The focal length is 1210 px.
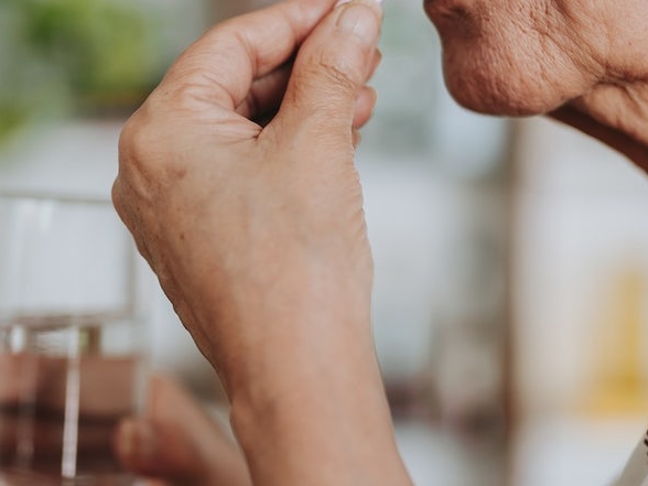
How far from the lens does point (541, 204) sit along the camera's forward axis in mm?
2203

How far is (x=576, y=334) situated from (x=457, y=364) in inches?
9.1

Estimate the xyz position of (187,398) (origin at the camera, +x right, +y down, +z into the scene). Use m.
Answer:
(-0.12, 0.14, 1.10)

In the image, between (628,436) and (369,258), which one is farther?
(628,436)

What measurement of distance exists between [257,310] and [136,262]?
1.11 ft

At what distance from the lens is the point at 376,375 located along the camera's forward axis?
1.89ft

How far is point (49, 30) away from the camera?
239 cm

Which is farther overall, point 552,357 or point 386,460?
point 552,357

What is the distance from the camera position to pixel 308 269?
580 mm

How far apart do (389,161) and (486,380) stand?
47 centimetres

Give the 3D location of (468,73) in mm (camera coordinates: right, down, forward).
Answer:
(97, -115, 829)

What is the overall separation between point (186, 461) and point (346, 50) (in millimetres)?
509

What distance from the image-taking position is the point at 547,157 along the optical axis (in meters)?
2.21

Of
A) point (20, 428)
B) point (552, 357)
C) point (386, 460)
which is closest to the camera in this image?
point (386, 460)

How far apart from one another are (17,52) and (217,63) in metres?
1.81

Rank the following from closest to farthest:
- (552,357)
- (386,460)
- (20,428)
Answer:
1. (386,460)
2. (20,428)
3. (552,357)

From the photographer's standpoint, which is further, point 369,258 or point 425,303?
point 425,303

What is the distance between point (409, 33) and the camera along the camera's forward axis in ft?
7.80

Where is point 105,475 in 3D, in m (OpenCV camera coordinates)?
(-0.16, 0.17, 0.87)

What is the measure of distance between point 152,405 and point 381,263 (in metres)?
1.49

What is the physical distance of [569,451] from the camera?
7.40ft

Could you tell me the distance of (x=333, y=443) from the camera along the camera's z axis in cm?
55

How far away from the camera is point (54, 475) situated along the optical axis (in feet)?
2.78
